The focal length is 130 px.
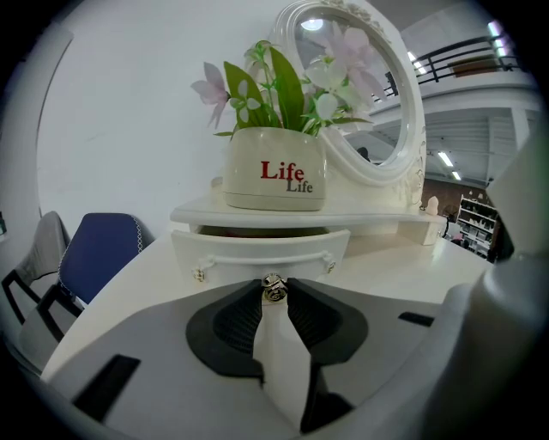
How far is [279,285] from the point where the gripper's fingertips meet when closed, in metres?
0.01

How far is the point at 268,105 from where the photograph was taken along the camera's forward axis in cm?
10.1

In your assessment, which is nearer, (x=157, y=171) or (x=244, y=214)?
(x=244, y=214)

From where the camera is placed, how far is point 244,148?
105 mm

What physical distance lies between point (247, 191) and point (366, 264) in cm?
22.9

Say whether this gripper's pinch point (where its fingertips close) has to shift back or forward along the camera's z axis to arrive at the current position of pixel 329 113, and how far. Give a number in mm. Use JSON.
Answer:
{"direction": "back", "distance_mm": 60}

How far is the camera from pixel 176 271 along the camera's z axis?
14.6 cm

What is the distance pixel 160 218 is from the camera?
238 millimetres

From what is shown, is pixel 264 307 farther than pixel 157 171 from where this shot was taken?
No

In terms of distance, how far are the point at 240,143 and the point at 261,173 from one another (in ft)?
0.12

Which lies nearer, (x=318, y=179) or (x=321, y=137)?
(x=318, y=179)

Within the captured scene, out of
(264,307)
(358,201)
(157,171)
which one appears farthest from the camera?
(358,201)

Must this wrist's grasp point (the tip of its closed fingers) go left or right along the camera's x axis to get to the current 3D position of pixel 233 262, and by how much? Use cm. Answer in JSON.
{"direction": "left", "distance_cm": 4.0}

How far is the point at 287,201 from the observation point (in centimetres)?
11.5

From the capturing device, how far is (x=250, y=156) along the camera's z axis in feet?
0.34

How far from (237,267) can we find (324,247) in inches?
3.10

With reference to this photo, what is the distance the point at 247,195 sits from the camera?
0.364ft

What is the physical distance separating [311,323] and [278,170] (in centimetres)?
11.7

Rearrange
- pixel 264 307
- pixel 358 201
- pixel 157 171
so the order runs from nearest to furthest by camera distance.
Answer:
1. pixel 264 307
2. pixel 157 171
3. pixel 358 201

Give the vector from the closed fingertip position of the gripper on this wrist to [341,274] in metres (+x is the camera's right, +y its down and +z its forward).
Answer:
(0.092, 0.029, 0.059)

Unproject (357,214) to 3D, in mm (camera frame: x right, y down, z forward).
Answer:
(101, -5, 140)

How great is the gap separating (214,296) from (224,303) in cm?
1.1

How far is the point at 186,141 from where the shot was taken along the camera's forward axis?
206 mm

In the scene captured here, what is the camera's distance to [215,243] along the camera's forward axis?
3.77 inches

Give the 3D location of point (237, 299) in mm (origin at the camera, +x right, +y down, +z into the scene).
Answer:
(-22, 49, 69)

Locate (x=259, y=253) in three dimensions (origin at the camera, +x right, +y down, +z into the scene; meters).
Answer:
(-0.011, 0.027, 0.099)

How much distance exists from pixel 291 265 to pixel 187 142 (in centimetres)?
28.6
